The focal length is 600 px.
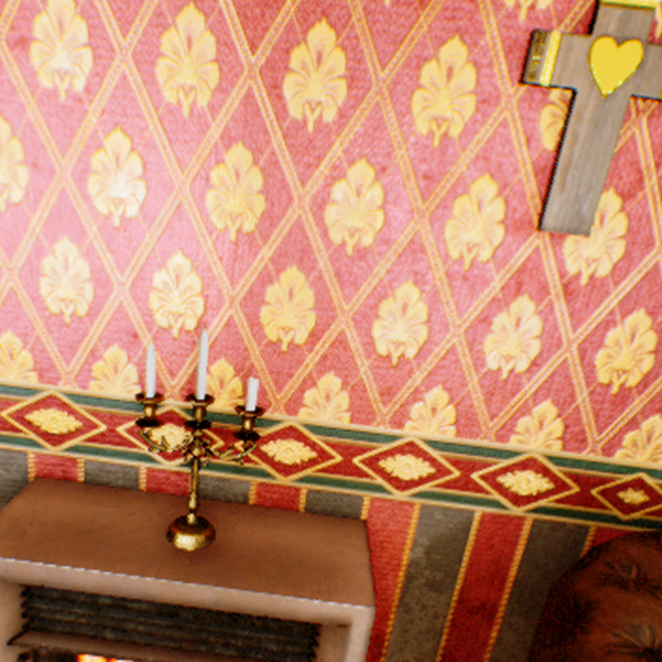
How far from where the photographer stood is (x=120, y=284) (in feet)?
6.29

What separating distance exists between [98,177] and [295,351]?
0.79m

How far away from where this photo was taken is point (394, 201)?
189cm

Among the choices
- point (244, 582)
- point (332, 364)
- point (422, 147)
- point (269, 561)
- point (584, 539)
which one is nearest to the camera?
point (244, 582)

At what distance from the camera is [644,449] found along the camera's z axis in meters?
2.06

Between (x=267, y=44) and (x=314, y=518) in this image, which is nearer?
(x=267, y=44)

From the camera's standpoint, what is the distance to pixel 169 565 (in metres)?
1.64

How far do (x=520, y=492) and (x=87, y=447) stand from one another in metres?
1.53

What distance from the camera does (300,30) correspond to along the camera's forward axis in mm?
1795

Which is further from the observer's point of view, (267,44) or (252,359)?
(252,359)

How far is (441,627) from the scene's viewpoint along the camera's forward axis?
2199 mm

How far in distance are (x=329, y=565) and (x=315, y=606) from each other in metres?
0.19

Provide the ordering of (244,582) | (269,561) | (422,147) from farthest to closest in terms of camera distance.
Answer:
1. (422,147)
2. (269,561)
3. (244,582)

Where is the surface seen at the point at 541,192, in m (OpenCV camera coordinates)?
(0.60, -0.38, 1.89)

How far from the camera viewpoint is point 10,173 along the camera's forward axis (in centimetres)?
185

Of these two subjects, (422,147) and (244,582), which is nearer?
(244,582)

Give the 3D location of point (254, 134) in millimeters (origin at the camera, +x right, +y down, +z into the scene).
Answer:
(-230, -547, 1841)

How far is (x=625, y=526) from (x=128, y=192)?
2.00 meters

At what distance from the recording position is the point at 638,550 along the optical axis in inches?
69.9

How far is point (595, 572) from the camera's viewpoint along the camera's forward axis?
5.53 ft

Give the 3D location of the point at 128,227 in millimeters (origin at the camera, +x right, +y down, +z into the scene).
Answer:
(-629, -304, 1885)

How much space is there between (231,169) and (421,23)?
0.63 m

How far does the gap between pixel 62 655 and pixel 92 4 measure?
1959mm
